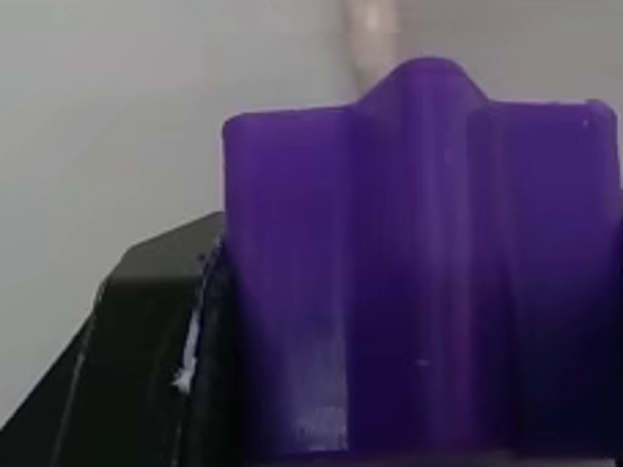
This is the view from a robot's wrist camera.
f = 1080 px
The estimated width of the purple block is 1.2 inches.
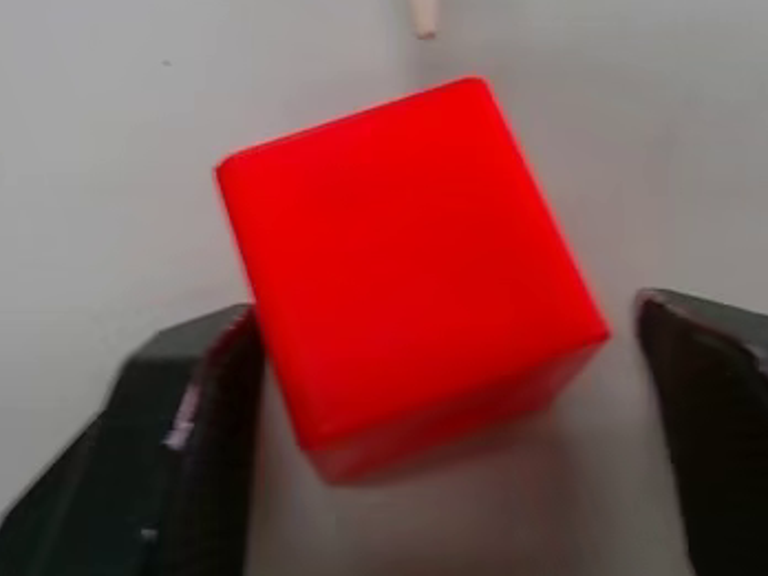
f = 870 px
The estimated width of the red block is 1.1 inches.
